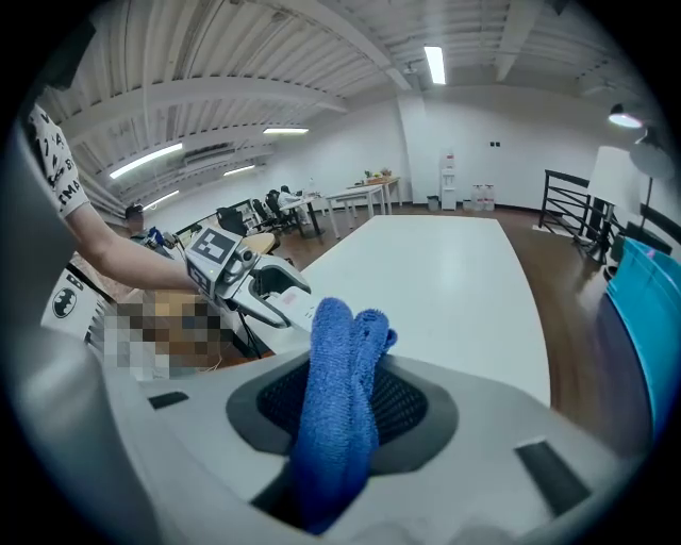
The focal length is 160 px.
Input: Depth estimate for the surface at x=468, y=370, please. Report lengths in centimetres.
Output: 16.2
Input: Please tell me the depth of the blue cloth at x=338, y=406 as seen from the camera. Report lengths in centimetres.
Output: 5.7
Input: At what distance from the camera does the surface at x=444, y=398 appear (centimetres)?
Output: 4.7
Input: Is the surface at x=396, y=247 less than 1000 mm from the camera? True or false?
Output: true
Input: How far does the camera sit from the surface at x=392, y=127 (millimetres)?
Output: 2823
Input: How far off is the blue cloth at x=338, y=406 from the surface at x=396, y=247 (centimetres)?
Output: 49.7
